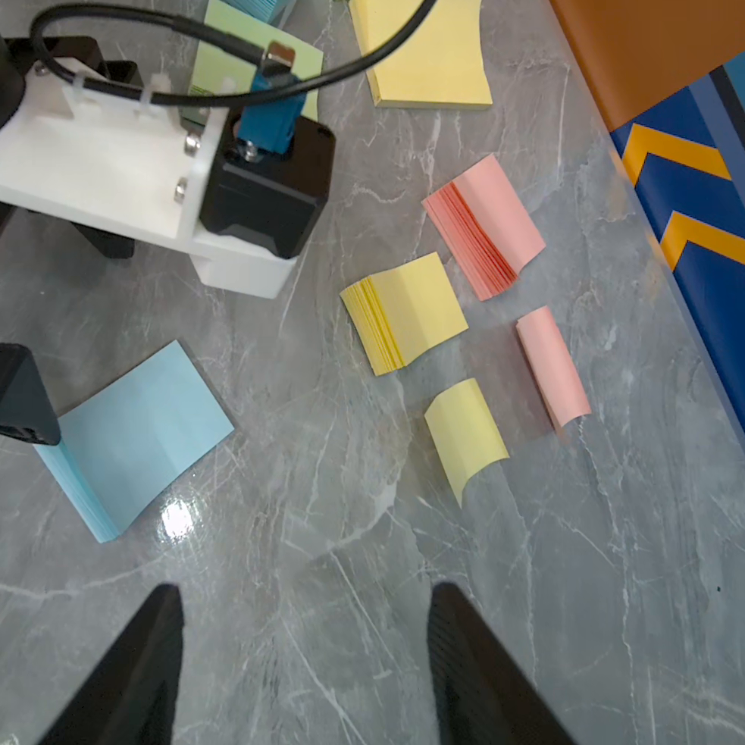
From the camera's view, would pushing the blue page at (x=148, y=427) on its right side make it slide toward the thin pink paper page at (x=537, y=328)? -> No.
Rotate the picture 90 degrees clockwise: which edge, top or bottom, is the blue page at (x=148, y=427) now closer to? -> Top.
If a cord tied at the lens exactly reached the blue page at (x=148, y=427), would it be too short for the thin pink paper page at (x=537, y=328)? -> Yes.
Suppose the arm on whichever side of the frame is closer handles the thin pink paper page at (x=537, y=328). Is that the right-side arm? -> Yes.
